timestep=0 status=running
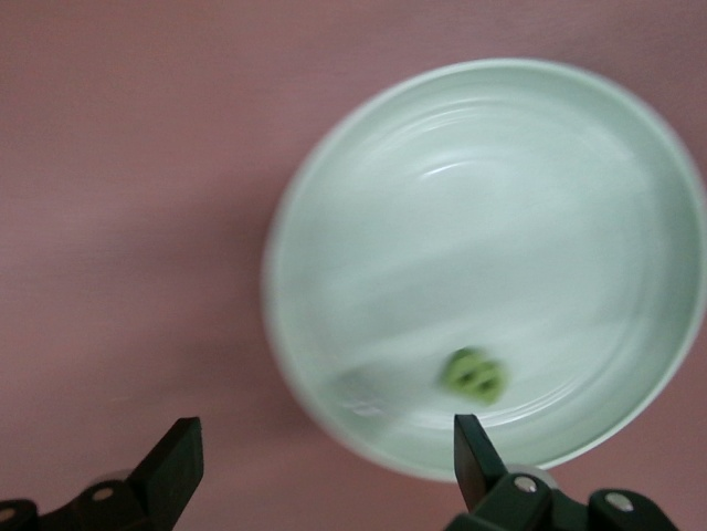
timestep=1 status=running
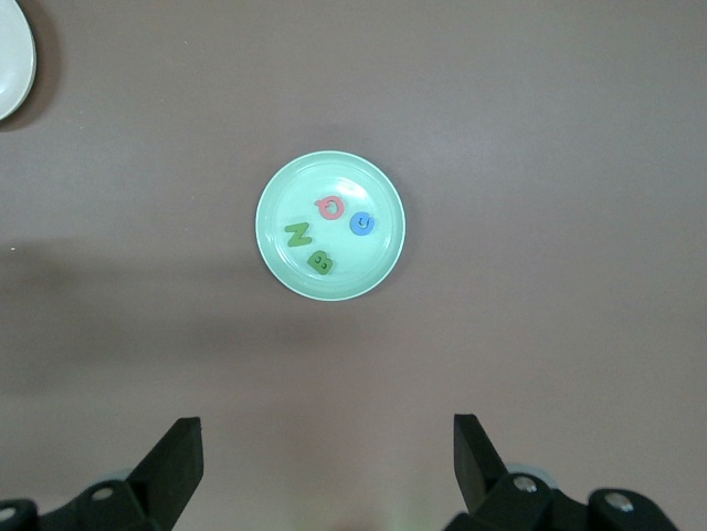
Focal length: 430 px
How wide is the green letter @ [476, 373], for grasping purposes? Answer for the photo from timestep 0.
3 cm

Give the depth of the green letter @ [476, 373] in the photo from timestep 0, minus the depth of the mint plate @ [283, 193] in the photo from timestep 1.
-35 cm

